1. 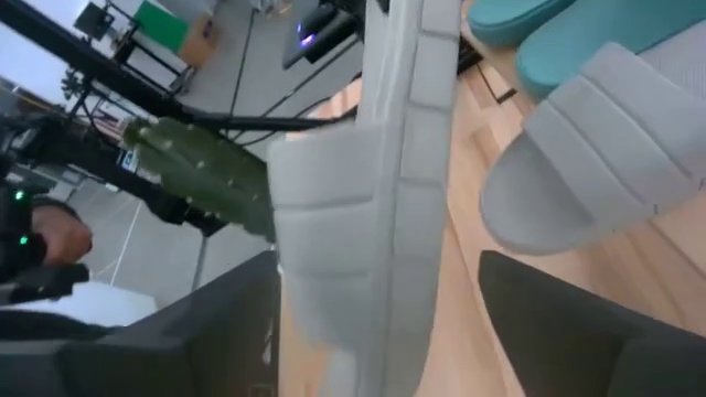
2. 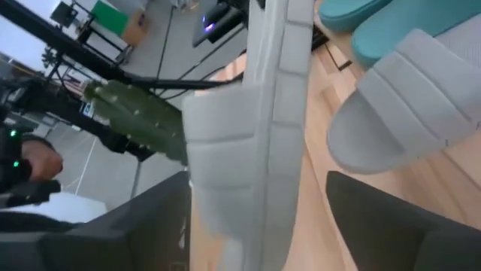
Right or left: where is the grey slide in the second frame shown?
right
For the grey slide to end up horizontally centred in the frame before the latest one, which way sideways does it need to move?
left
